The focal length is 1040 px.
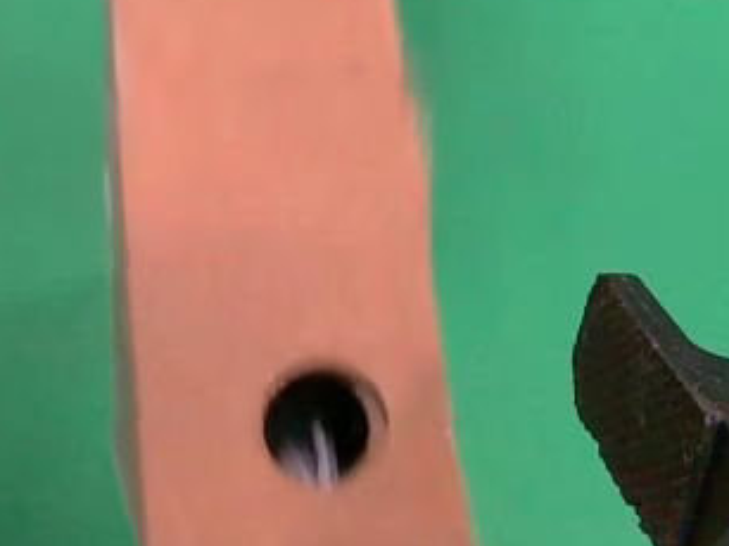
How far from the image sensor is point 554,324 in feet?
1.447

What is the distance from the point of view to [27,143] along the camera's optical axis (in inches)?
16.36

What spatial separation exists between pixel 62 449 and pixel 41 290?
6.4cm

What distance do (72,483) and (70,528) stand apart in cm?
1.7

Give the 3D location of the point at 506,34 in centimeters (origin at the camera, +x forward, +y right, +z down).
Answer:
(48.2, 6.2, -10.8)

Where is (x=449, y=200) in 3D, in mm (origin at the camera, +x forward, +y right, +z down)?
(452, 34, -31)

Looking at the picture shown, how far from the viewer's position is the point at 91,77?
0.431 m

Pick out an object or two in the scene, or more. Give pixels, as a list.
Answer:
- cardboard box (257,186)

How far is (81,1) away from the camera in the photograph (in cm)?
44.2

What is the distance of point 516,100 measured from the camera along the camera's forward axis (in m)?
0.473

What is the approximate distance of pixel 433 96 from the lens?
1.535ft

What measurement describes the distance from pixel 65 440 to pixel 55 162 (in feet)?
0.377

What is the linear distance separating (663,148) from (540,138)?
5.3 centimetres

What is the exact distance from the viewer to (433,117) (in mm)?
465

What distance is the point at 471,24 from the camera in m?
0.482
